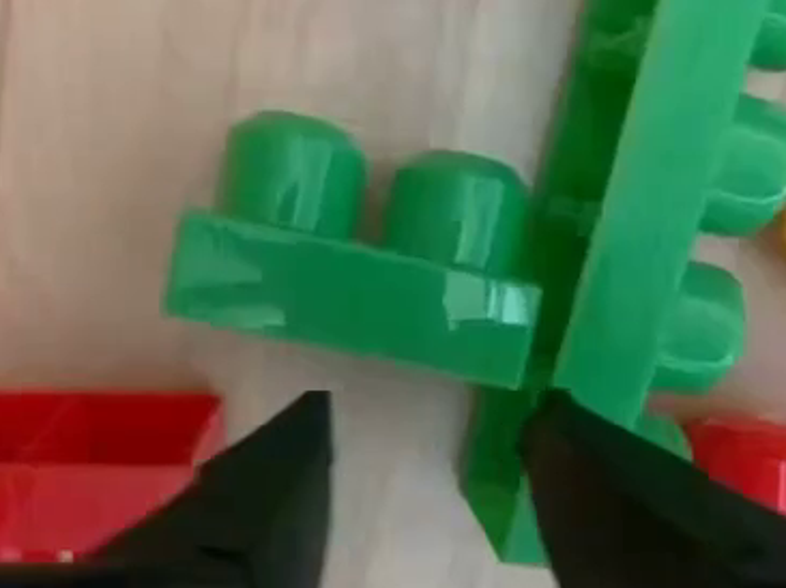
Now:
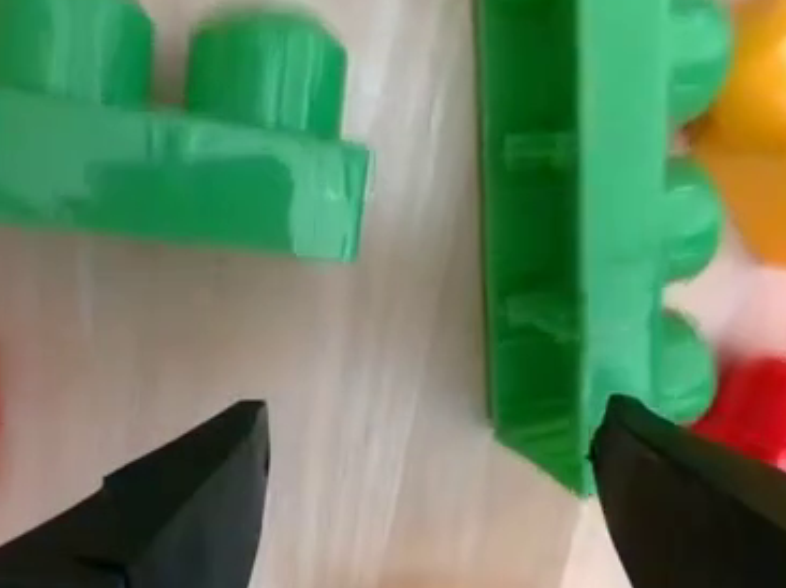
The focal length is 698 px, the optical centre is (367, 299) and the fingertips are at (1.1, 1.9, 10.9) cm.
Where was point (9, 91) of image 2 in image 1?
[247, 222]
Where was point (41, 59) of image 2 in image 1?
[274, 197]
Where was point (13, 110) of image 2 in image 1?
[250, 238]
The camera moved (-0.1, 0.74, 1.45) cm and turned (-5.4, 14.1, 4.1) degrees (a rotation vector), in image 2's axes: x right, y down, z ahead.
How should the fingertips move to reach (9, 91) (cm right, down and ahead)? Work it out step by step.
In image 1: (247, 222)
Lens distortion: small
Without the rotation = (247, 222) rotated by (5.4, -14.1, -4.1) degrees = (47, 162)
Parallax in y = 162 − 91 = 71 px
Pixels from centre = 162 − 299 = -137 px
Depth = (focal length × move down − pixels from centre × move ahead) ÷ parallax = (698 × 0.74 − (-137) × 1.45) ÷ 71 = (516.52 − (-198.65)) ÷ 71 = 715.17 ÷ 71 = 10.1 cm
Right of the camera = (x − centre x) × depth ÷ focal length = (9 − 367) × 10.1 ÷ 698 = -5.2 cm
Down from the camera = (y − centre y) × depth ÷ focal length = (91 − 299) × 10.1 ÷ 698 = -3.0 cm
From the fingertips = (right, down, depth) − fingertips = (-5.2, -3.0, 10.1) − (1.1, 1.9, 10.9) = (-6.3, -4.9, -0.8) cm
Between the fingers? no
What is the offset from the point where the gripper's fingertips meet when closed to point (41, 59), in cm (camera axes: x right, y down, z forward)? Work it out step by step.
In image 1: (274, 197)
Lens distortion: small
Without the rotation = (274, 197) rotated by (5.4, -14.1, -4.1) degrees = (75, 133)
Parallax in y = 133 − 59 = 74 px
Pixels from centre = 133 − 299 = -166 px
Depth = (focal length × move down − pixels from centre × move ahead) ÷ parallax = (698 × 0.74 − (-166) × 1.45) ÷ 74 = (516.52 − (-240.7)) ÷ 74 = 757.22 ÷ 74 = 10.2 cm
Right of the camera = (x − centre x) × depth ÷ focal length = (41 − 367) × 10.2 ÷ 698 = -4.8 cm
Down from the camera = (y − centre y) × depth ÷ focal length = (59 − 299) × 10.2 ÷ 698 = -3.5 cm
From the fingertips = (right, down, depth) − fingertips = (-4.8, -3.5, 10.2) − (1.1, 1.9, 10.9) = (-5.9, -5.4, -0.7) cm
Between the fingers? no
